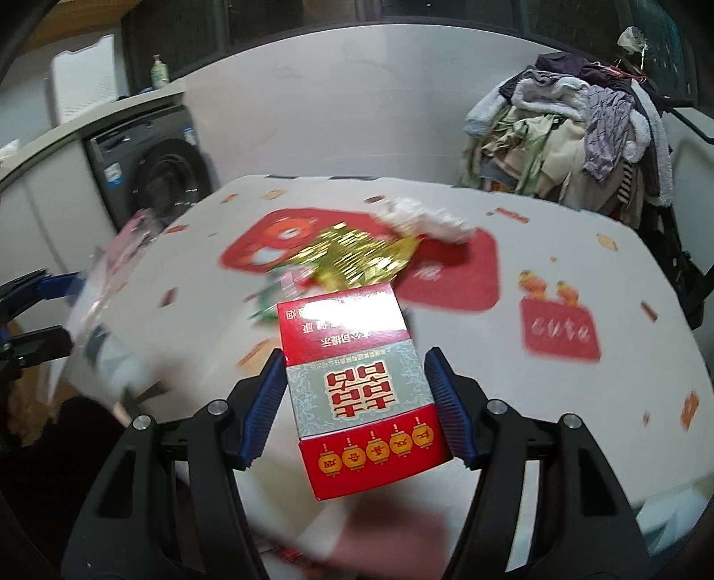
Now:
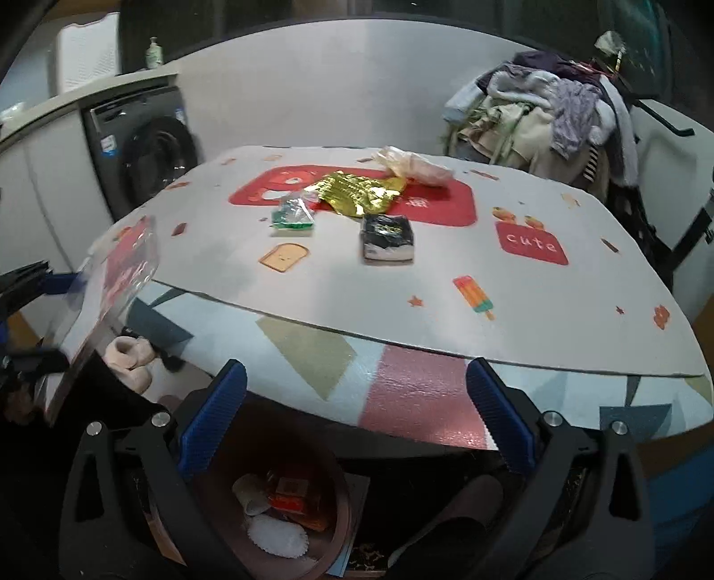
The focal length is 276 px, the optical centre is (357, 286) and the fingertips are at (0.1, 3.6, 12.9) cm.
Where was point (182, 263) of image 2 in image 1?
[161, 355]
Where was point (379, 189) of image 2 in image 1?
[383, 261]
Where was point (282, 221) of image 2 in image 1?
[265, 309]
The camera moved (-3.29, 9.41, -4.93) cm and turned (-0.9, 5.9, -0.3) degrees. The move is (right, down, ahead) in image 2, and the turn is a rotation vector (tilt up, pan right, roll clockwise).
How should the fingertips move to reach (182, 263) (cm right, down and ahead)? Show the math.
Same point in image 1: (161, 355)
Lens distortion: too large to triangulate
Depth by eye ≈ 27.5 cm
Right of the camera ≈ -20.5 cm
Down from the camera ≈ -2.7 cm
Offset = (right, down, depth) − fingertips = (-20.5, -2.7, 27.5) − (0.1, 3.6, 12.9) = (-20.6, -6.3, 14.6) cm
Is that point where the fingertips would close? no
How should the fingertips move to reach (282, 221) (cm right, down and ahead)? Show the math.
Same point in image 1: (265, 309)
Lens distortion: small
Corrected for the turn = (265, 309) rotated by (0.9, -5.9, 0.3) degrees = (232, 305)
Disparity in y = 305 − 221 = 84 px
Pixels from centre = 305 − 286 = 19 px
Depth = (focal length × move down − pixels from centre × move ahead) ÷ disparity = (276 × 9.41 − 19 × (-4.93)) ÷ 84 = (2597.16 − (-93.67)) ÷ 84 = 2690.83 ÷ 84 = 32.0 cm
Right of the camera ≈ -9.0 cm
Down from the camera ≈ -7.8 cm
Offset = (right, down, depth) − fingertips = (-9.0, -7.8, 32.0) − (0.1, 3.6, 12.9) = (-9.1, -11.4, 19.1) cm
Is that point where the fingertips would close? no
